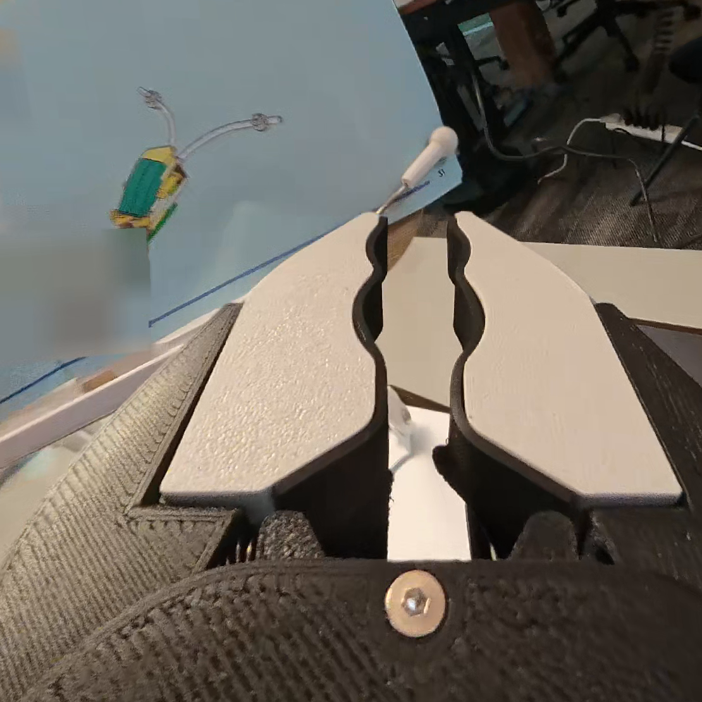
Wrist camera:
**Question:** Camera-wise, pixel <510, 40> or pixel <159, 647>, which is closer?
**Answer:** pixel <159, 647>

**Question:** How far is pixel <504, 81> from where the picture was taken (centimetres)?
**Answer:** about 252 centimeters

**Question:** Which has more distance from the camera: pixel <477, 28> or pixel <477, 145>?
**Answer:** pixel <477, 28>

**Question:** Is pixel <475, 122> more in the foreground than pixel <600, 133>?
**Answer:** no

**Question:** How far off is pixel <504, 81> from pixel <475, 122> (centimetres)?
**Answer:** about 72 centimeters

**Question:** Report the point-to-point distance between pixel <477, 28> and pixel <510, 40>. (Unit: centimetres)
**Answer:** about 147 centimeters

